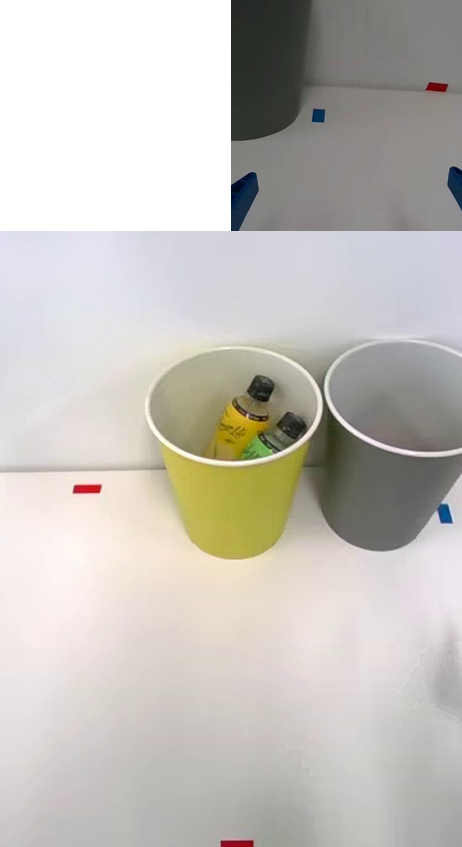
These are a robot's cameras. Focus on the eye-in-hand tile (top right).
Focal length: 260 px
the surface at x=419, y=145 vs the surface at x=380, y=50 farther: The surface at x=380, y=50.
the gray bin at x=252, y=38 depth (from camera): 26.4 cm.
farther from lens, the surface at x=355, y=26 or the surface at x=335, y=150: The surface at x=355, y=26.
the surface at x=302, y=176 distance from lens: 29.7 cm.
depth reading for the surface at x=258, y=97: 31.0 cm.
